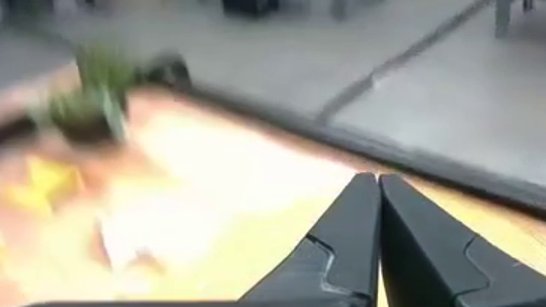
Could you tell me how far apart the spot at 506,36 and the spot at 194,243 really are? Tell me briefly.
Roughly 2.92 m in a straight line.

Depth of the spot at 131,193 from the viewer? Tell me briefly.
About 0.58 m from the camera.

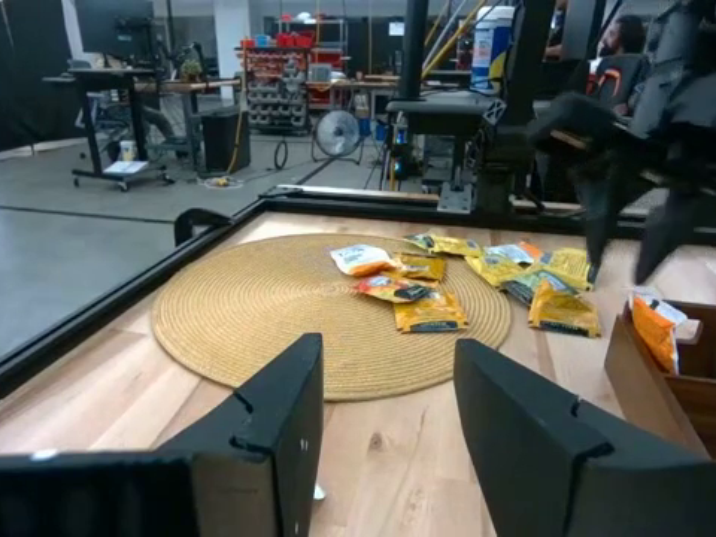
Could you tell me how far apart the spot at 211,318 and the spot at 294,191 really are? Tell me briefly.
Roughly 0.37 m in a straight line.

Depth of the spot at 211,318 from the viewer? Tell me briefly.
About 0.44 m from the camera.

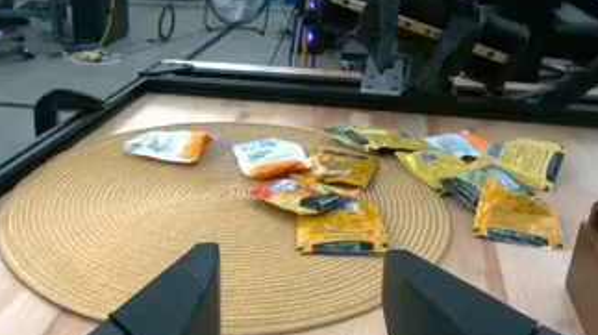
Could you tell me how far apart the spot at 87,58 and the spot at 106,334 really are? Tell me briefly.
Roughly 3.34 m in a straight line.

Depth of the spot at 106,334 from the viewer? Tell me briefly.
About 0.07 m from the camera.

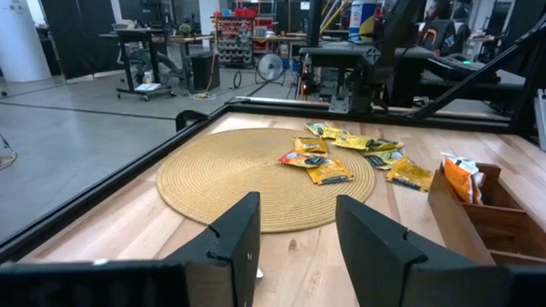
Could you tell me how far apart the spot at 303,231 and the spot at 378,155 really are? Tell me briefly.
Roughly 0.25 m in a straight line.

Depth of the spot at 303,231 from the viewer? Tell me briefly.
About 0.33 m from the camera.

